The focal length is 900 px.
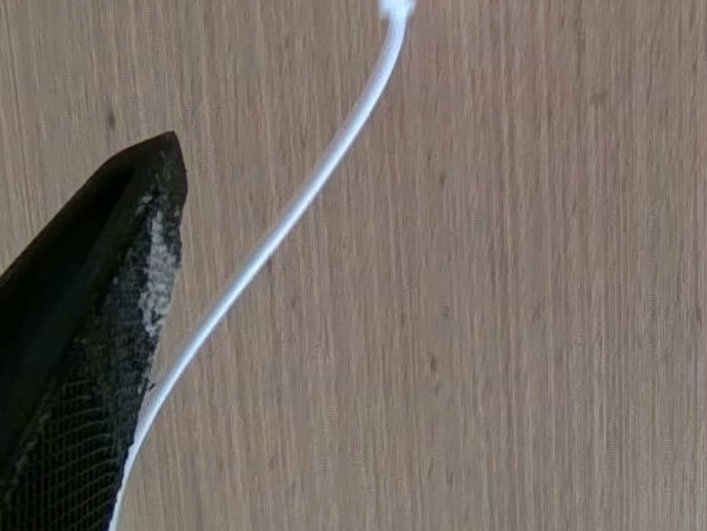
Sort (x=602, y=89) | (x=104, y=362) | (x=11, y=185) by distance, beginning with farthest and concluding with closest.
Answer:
(x=11, y=185) > (x=602, y=89) > (x=104, y=362)

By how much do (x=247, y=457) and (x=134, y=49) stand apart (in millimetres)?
106

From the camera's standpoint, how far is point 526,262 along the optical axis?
0.675ft

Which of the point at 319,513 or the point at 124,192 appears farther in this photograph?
the point at 319,513

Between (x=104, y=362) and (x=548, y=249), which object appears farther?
(x=548, y=249)

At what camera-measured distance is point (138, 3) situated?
218 mm

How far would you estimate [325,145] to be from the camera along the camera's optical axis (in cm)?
21.3

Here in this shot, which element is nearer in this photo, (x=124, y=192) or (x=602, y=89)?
(x=124, y=192)

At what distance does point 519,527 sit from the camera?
0.221 meters

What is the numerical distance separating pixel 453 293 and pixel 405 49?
0.058m

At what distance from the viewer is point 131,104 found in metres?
0.224

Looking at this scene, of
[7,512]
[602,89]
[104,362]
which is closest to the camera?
[7,512]

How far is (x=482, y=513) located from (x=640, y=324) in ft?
0.203

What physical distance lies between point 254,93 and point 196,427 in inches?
3.45

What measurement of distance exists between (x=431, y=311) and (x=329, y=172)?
4.1cm

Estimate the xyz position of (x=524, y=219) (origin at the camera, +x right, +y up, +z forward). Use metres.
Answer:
(0.039, 0.011, 0.204)

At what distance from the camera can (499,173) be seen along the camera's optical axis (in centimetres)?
20.3

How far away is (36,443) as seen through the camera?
0.077m

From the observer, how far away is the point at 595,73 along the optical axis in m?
0.192

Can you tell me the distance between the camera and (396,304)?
216 millimetres

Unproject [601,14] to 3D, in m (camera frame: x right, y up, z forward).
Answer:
(0.054, 0.055, 0.189)

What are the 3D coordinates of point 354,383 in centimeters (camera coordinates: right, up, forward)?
(0.1, -2.9, 22.4)

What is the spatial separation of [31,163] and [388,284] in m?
0.097
